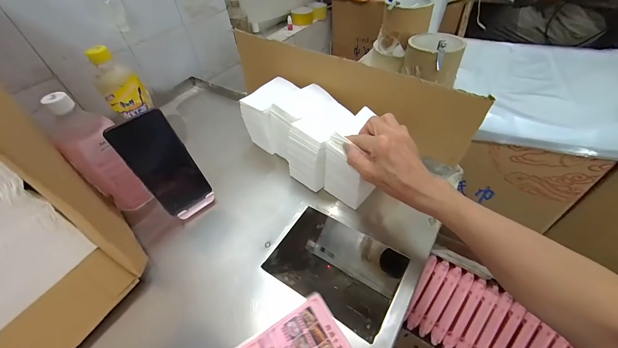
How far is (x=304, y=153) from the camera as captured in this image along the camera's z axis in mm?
409

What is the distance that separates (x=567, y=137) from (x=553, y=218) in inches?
7.61

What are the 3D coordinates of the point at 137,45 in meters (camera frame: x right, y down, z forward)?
(-0.392, -0.292, 0.592)

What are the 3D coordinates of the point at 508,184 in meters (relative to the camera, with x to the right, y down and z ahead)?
(0.397, 0.021, 0.517)

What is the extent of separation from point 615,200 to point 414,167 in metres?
0.410

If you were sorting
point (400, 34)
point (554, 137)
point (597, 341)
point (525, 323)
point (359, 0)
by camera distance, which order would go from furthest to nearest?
point (359, 0)
point (400, 34)
point (554, 137)
point (525, 323)
point (597, 341)

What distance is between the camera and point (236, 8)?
2.900 feet

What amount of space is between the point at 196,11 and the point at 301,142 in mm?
542

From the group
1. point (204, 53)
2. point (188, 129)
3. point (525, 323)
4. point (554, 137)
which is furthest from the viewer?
point (204, 53)

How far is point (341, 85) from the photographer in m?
0.458

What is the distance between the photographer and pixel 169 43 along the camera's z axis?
651mm

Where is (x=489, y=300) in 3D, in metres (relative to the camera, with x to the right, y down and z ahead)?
(0.251, 0.175, 0.361)

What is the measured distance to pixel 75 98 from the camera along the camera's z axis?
54.0 cm

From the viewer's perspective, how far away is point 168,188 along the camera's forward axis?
41.0 centimetres

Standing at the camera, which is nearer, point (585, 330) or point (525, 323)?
point (585, 330)

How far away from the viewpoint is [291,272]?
0.433 metres

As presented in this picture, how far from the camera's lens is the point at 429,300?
394mm

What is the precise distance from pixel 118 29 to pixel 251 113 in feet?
1.209

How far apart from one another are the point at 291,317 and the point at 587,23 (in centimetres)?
158.1

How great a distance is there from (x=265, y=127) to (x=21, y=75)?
1.433 ft

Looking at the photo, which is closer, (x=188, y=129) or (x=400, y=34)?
(x=400, y=34)

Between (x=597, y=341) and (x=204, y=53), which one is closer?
(x=597, y=341)

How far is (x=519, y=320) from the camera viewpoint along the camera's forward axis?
342mm
